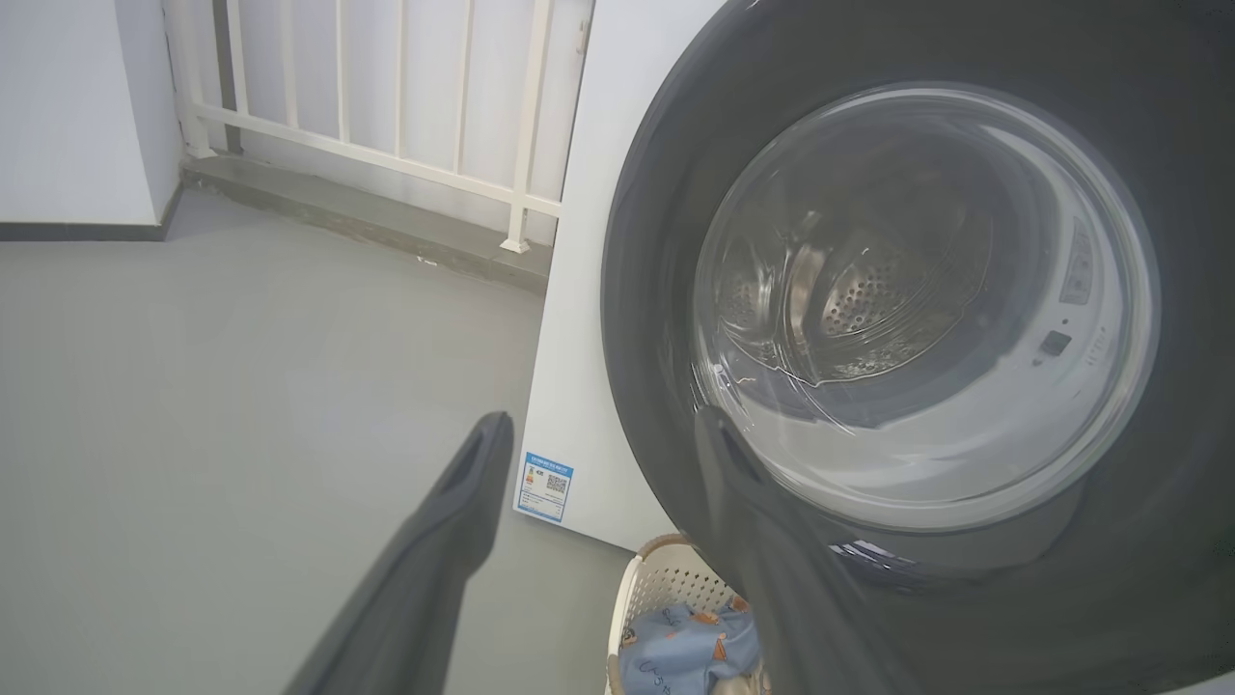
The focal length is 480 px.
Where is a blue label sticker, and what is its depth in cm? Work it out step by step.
Position in the image: (546, 476)
Edges: (521, 481), (568, 493)
Apparent size = √((568 - 521)² + (493 - 481)²) = 49 px
Actual size ≈ 6.1 cm
Distance = focal length × actual size / apparent size = 480 × 6.1 / 49 = 59.8 cm
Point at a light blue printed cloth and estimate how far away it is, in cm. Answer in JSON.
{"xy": [688, 648], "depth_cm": 42.3}
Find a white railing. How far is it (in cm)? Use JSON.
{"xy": [195, 109], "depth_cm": 125.0}
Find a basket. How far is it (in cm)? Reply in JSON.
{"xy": [671, 577], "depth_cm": 51.8}
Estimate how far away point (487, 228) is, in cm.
136.0
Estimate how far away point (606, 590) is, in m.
0.57
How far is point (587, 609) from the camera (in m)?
0.55
